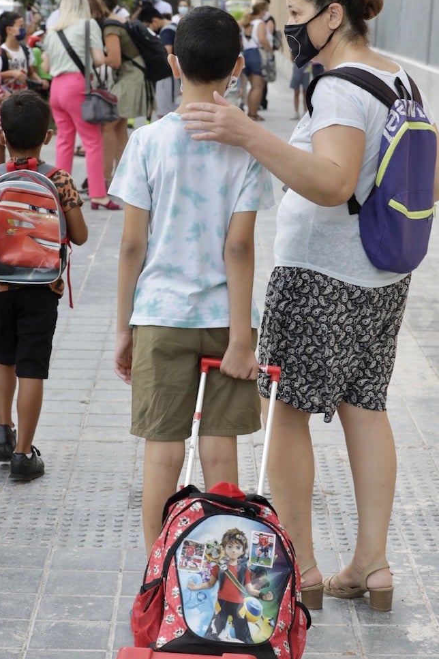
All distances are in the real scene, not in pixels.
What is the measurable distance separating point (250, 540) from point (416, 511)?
185 cm

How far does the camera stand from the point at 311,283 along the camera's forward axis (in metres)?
3.74

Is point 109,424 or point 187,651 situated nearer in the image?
point 187,651

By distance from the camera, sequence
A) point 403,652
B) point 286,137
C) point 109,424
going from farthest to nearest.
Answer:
point 286,137 → point 109,424 → point 403,652

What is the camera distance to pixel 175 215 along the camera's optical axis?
349 cm

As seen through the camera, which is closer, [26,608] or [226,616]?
[226,616]

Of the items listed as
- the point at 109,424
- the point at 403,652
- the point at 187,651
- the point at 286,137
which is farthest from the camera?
the point at 286,137

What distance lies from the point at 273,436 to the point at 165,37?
1281 centimetres

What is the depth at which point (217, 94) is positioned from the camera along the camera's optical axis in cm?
333

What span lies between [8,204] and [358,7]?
73.2 inches

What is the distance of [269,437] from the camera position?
352cm

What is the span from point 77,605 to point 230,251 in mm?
1345

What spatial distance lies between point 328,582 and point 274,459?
520 mm

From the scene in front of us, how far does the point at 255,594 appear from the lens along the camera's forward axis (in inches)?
125

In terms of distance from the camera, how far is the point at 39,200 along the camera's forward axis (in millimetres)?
4900

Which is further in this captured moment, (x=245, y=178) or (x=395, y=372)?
(x=395, y=372)

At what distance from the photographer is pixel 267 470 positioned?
164 inches

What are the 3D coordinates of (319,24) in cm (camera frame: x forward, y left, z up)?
(362, -31, 93)

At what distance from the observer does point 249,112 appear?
19799 millimetres

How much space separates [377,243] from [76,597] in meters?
1.58

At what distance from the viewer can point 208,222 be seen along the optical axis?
3508 mm

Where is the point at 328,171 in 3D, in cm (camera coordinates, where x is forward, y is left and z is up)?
(338, -31, 45)

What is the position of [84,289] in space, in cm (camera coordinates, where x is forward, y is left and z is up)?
(866, 99, 29)
